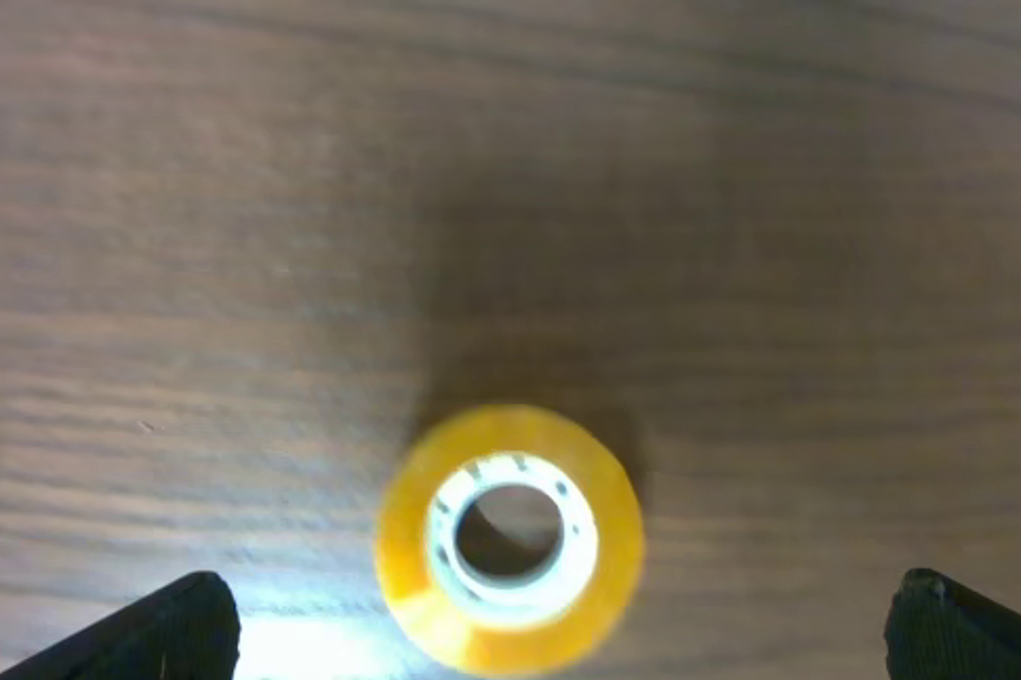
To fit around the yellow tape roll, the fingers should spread 6 cm.
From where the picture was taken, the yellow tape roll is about 14 cm away.
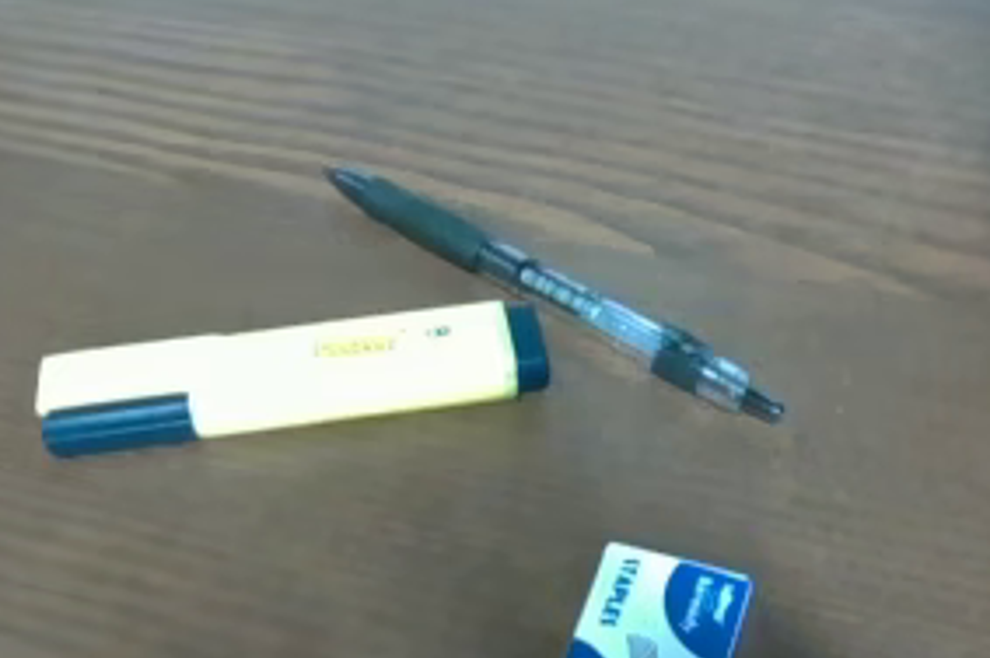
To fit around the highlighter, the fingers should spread 2 cm.
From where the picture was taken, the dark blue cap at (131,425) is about 26 cm away.
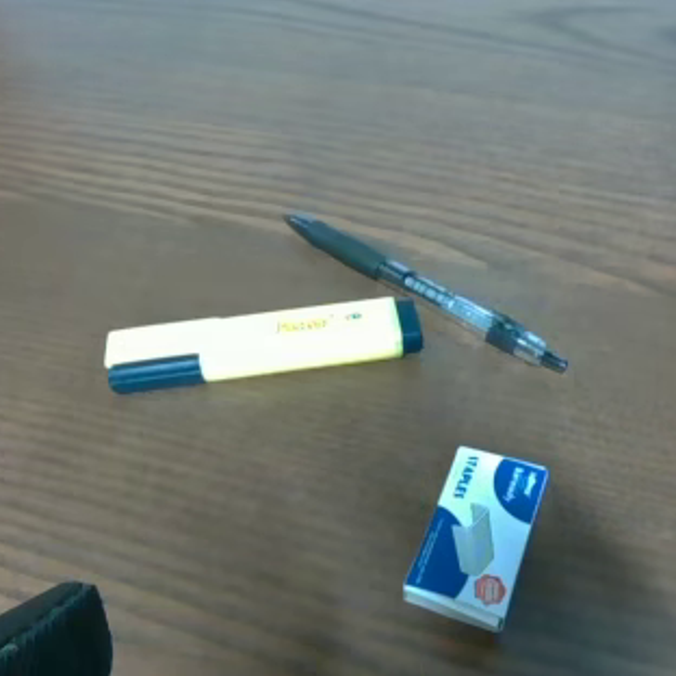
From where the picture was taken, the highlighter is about 27 cm away.
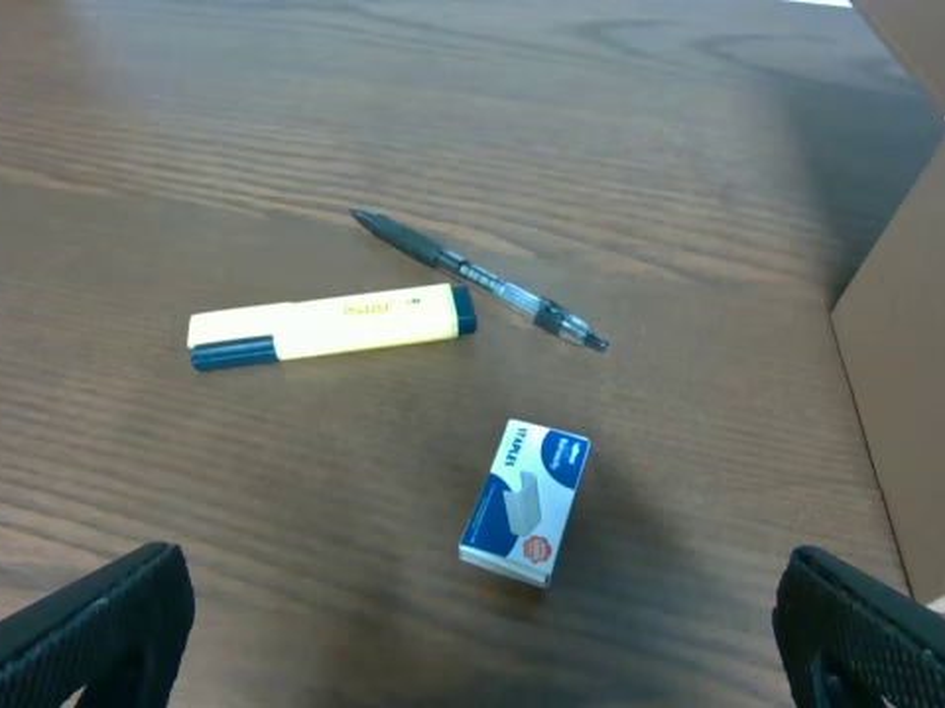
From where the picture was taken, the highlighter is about 26 cm away.
